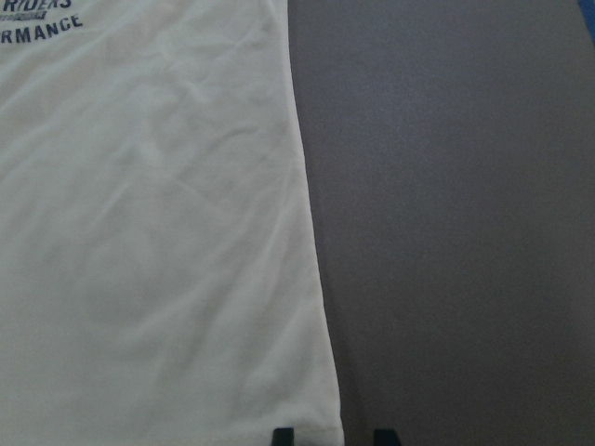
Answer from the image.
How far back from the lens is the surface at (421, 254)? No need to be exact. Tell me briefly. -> From the viewpoint of this photo, the surface at (421, 254) is 19 centimetres away.
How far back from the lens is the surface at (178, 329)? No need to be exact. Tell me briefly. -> From the viewpoint of this photo, the surface at (178, 329) is 17 centimetres away.
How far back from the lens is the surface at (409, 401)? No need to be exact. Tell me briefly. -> From the viewpoint of this photo, the surface at (409, 401) is 16 centimetres away.
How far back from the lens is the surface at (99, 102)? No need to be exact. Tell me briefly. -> From the viewpoint of this photo, the surface at (99, 102) is 22 centimetres away.
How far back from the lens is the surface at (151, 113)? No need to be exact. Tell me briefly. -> From the viewpoint of this photo, the surface at (151, 113) is 22 centimetres away.
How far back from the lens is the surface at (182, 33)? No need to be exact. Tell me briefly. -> From the viewpoint of this photo, the surface at (182, 33) is 24 centimetres away.
